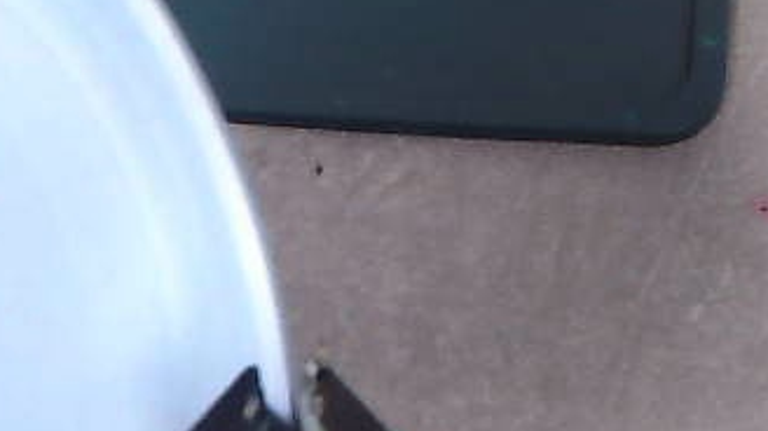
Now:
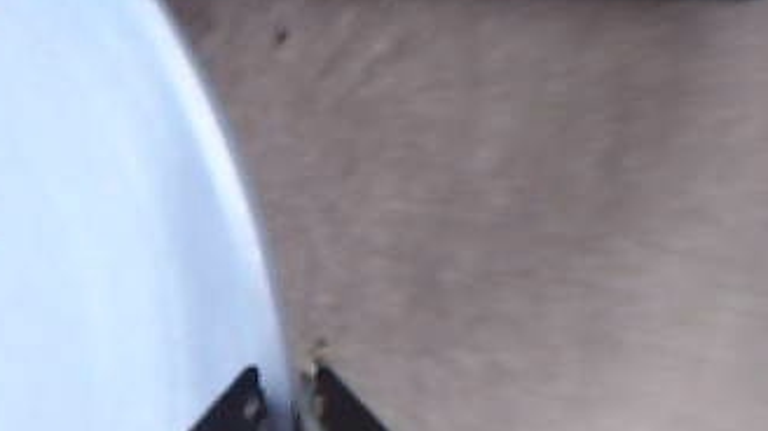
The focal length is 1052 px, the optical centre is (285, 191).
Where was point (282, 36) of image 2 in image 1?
[319, 169]
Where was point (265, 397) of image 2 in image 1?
on the gripper
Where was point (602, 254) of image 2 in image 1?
[556, 321]
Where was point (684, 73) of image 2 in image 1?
[613, 196]
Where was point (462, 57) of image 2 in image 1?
[453, 184]
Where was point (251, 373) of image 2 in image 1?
on the gripper
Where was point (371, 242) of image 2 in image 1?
[383, 314]
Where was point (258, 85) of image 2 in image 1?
[301, 202]
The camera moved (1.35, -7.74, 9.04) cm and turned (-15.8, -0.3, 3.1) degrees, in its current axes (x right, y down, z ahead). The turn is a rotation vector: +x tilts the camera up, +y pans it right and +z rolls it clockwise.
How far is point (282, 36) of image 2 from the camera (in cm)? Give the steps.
In image 1: (319, 169)
Lens distortion: small
Without the rotation = (319, 169) rotated by (15.8, 0.3, -3.1) degrees = (317, -133)
Parallax in y = -133 - 36 = -169 px
Pixels from centre = -133 - 191 = -324 px
Depth = (focal length * move down - pixels from centre * move ahead) / parallax = (1052 * (-7.74) - (-324) * 9.04) / (-169) = (-8142.48 - (-2928.96)) / (-169) = -5213.52 / (-169) = 30.8 cm
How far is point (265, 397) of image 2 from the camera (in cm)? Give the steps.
In image 1: it moves with the camera, so can't triangulate
Depth ≈ 12.0 cm
